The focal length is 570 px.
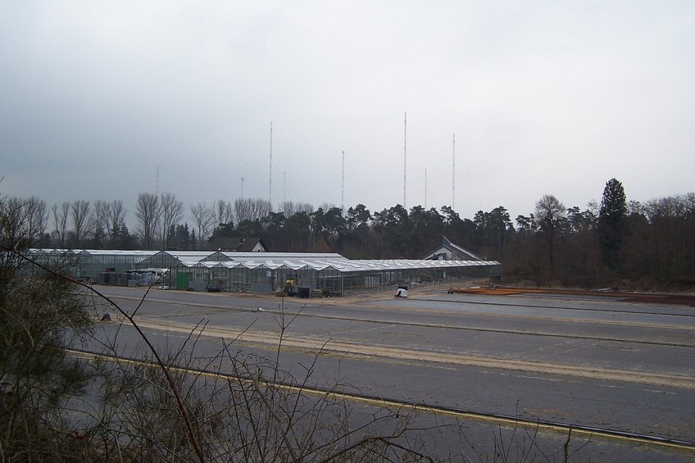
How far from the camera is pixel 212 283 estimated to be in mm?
56812

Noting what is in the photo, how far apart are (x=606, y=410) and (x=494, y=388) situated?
2726mm

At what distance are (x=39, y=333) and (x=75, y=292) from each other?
3828 mm

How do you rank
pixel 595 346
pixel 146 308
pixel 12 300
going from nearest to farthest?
pixel 12 300 → pixel 595 346 → pixel 146 308

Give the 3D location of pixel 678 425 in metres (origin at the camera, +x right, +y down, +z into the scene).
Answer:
(6.36, 3.74, 10.87)

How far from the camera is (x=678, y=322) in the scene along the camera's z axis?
32.8 m

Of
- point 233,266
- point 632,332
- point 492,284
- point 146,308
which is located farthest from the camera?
point 492,284

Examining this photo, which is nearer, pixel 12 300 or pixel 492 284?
pixel 12 300

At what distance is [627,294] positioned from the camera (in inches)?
2293

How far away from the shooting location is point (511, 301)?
153 feet

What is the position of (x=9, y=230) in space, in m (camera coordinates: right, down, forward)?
(-4.98, -0.01, 8.32)

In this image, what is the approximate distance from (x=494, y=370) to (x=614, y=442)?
6.79m

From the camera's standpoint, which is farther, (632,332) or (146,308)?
(146,308)

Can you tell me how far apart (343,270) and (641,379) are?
3581 centimetres

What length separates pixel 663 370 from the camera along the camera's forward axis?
17.3m

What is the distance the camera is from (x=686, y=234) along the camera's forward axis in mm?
69688

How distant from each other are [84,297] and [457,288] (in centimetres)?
5997

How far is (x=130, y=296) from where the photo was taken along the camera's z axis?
148 ft

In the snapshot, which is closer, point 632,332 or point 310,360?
point 310,360

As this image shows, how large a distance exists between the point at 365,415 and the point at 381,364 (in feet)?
20.6

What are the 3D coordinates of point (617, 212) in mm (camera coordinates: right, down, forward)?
(37245, -2600, 77938)

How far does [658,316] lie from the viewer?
119 feet

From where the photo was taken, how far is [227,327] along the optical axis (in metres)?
26.1
